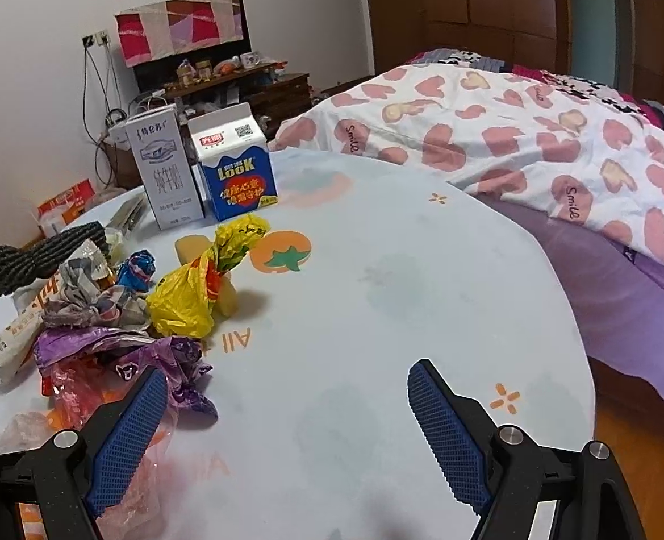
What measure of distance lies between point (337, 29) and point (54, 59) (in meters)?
2.79

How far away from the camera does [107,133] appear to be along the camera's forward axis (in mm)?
1680

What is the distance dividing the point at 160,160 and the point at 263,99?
2.09 metres

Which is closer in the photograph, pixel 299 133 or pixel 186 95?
pixel 299 133

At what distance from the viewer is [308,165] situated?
43.3 cm

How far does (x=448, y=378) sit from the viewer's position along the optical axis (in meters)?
0.19

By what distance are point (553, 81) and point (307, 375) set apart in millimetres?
1879

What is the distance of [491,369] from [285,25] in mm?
3209

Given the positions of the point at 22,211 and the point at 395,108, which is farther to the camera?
the point at 22,211

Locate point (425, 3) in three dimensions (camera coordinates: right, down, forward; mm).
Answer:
(1029, -2600, 2649)

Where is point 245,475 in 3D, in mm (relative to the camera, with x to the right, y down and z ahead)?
(-43, 109, 159)

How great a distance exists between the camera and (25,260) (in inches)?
8.37

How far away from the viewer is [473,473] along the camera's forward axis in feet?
0.22

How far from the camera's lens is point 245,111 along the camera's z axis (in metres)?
0.34

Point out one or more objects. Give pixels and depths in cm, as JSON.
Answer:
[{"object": "bench", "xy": [401, 299], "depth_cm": 25.0}]

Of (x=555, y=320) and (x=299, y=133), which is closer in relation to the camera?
(x=555, y=320)

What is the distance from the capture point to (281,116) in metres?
2.31

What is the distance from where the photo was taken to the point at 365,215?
0.34 meters
